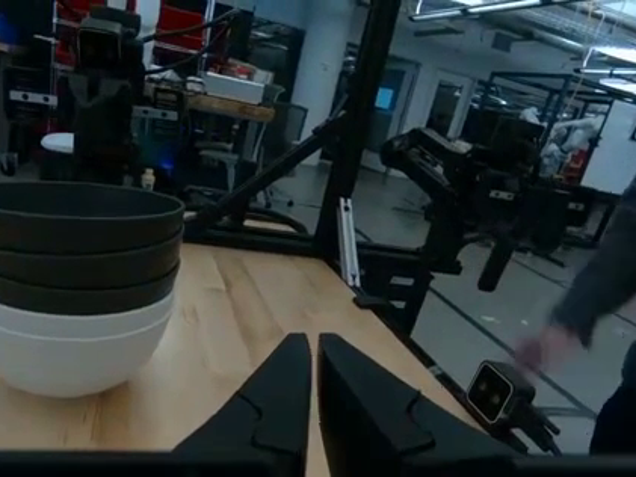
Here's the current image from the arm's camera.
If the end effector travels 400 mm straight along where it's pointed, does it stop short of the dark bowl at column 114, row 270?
no

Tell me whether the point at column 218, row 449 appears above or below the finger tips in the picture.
below

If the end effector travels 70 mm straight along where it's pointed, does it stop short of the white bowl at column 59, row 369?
yes

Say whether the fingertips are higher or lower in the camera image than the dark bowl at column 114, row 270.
lower

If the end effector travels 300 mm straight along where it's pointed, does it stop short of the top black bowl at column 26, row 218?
no

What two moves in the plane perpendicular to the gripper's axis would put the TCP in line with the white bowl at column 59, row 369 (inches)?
left 5.9 in and down 4.2 in

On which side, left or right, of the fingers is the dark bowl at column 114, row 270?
left

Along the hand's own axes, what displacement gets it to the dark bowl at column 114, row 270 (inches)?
left 4.4 in, down 1.7 in and forward 7.3 in

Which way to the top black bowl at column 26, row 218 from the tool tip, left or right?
left

